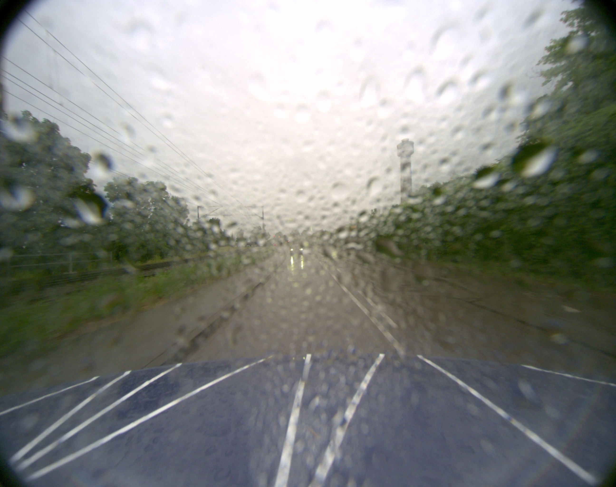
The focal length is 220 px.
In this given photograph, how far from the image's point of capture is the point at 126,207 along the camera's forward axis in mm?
20870

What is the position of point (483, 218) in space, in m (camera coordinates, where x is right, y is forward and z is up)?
(6.78, 8.44, 1.06)

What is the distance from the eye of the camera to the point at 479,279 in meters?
8.17

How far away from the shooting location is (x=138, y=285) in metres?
5.74

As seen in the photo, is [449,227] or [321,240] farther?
[321,240]

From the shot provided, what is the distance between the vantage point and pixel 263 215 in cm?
3313

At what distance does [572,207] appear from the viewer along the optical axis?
543cm

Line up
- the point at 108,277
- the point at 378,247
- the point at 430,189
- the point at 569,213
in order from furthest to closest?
the point at 430,189 > the point at 378,247 > the point at 108,277 > the point at 569,213

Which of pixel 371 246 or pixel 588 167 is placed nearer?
pixel 588 167

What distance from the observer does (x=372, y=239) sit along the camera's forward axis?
73.8ft

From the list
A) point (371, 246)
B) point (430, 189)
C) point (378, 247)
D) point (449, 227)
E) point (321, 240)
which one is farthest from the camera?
point (321, 240)

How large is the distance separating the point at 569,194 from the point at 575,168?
2.12 ft

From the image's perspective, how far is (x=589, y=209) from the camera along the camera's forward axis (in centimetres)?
506

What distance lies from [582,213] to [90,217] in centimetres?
2305

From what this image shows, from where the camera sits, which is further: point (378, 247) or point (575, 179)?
point (378, 247)

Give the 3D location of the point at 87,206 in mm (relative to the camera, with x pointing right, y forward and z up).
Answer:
(-14762, 14392, 2639)

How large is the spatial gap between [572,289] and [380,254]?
15.4 meters

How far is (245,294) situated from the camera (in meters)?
6.88

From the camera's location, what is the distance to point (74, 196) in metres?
13.3

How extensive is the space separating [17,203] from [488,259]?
2384 centimetres

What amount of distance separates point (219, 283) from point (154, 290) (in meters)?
2.73

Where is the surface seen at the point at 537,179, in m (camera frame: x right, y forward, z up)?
(6.44, 6.10, 1.87)

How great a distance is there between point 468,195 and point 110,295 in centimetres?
1212
